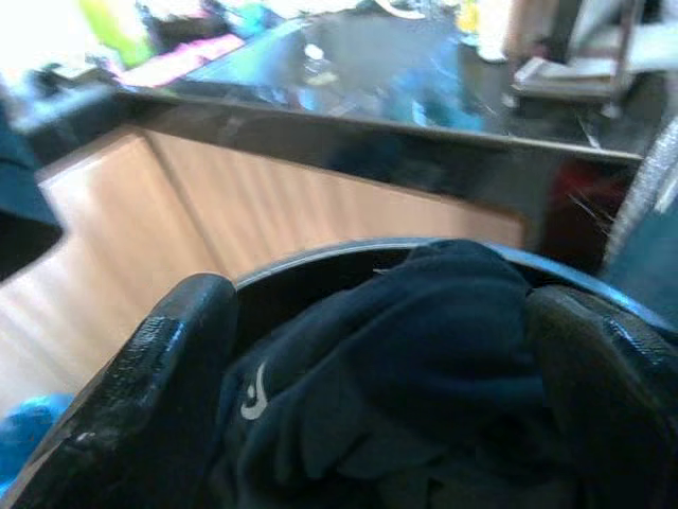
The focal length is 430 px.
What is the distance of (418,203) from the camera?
23.20 inches

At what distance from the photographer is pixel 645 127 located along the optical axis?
0.397 metres

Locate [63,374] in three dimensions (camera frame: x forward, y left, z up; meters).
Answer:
(0.966, 0.625, -0.270)

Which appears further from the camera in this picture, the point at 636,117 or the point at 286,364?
the point at 636,117

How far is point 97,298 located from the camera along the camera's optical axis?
1053 millimetres

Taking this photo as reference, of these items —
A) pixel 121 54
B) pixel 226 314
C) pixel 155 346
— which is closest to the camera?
pixel 155 346

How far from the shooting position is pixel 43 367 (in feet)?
3.200

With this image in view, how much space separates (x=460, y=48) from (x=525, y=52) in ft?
0.863

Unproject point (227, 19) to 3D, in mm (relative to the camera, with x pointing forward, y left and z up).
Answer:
(1154, 302, 642)

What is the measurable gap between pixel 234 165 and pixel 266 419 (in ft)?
2.514

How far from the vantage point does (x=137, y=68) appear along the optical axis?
1116 mm

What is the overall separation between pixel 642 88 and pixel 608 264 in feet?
0.614

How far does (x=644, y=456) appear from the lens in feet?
0.212

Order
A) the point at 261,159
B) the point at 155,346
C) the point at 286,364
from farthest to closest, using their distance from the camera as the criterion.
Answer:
the point at 261,159
the point at 286,364
the point at 155,346

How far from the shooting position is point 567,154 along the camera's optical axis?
1.329 feet

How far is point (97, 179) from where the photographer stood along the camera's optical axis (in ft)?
3.398

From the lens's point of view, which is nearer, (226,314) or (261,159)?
(226,314)

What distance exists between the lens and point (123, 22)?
1.111 meters

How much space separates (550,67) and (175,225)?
951 millimetres

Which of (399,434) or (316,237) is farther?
(316,237)

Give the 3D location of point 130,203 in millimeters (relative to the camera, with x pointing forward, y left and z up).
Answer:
(1096, 534, 135)

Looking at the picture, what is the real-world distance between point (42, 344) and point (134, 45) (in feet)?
2.619
